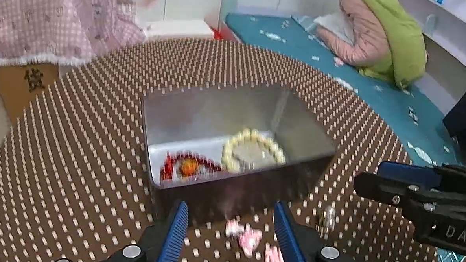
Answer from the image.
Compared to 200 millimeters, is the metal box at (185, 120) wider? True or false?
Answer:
False
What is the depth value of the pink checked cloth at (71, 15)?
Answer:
About 591 millimeters from the camera.
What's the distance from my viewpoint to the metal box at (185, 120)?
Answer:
227 millimeters or so.
